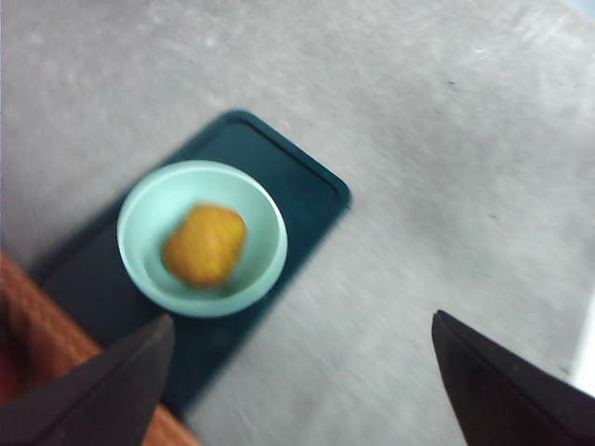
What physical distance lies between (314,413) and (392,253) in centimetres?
16.6

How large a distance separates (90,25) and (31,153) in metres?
0.18

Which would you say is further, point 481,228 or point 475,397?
point 481,228

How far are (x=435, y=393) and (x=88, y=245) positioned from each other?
0.32 m

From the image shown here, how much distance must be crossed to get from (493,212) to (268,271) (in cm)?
28.3

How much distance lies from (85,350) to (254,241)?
0.15m

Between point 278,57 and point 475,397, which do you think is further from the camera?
point 278,57

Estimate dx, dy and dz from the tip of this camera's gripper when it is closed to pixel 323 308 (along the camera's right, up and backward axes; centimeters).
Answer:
(1.5, -4.5, -25.0)

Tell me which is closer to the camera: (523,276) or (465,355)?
(465,355)

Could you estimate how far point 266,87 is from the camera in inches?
18.99

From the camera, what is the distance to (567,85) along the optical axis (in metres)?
0.61

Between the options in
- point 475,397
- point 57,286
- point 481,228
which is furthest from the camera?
point 481,228

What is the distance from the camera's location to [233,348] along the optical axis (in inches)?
13.30

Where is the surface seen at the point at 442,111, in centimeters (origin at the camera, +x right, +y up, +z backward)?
(17.3, 14.1, -52.9)

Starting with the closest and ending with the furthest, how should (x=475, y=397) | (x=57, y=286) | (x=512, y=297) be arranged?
(x=475, y=397) → (x=57, y=286) → (x=512, y=297)

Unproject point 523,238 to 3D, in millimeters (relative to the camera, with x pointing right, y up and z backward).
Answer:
(238, -16, -461)

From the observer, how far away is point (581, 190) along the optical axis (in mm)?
516

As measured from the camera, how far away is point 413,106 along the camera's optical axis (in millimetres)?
522

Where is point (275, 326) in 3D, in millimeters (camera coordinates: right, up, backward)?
(-24, -87, -357)

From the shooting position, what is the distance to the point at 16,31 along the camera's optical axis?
0.44 metres

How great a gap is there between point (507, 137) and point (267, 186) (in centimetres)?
31.9

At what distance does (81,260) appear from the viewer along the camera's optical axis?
343 millimetres

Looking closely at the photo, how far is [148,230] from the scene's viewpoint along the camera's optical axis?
347 mm

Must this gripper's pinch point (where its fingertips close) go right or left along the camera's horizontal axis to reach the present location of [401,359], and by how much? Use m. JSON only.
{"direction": "right", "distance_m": 0.082}

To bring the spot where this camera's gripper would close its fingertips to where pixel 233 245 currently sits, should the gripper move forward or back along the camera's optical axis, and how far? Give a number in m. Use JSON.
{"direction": "forward", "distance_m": 0.221}

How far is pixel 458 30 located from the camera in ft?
2.04

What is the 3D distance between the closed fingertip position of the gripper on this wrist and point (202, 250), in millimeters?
220
